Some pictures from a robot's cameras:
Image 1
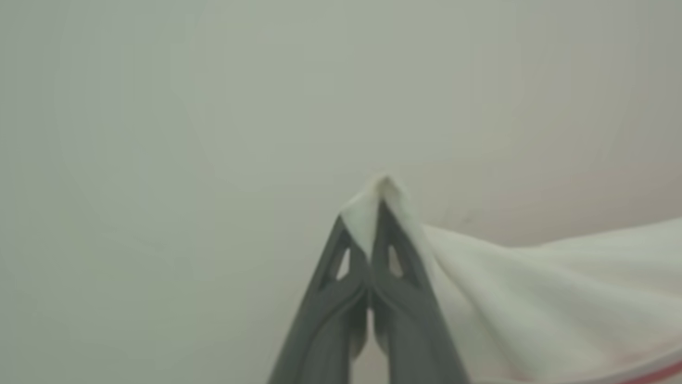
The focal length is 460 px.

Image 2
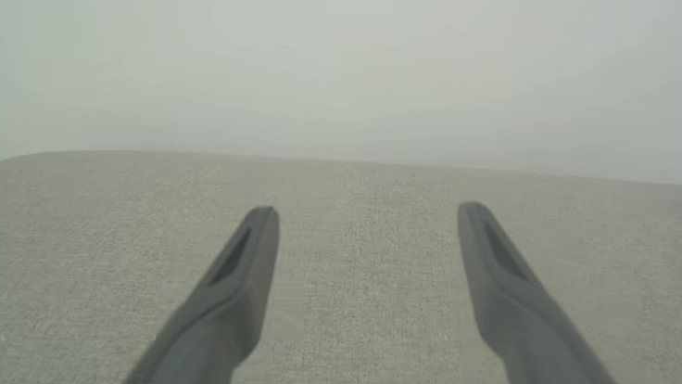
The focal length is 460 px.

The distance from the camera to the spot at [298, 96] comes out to 64.7cm.
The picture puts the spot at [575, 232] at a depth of 36.8cm.
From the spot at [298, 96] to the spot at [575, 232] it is 41.6cm.
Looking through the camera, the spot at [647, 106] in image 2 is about 60.8cm away.
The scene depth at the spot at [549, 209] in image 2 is 40.2cm.
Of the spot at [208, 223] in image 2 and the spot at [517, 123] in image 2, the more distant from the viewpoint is the spot at [517, 123] in image 2.
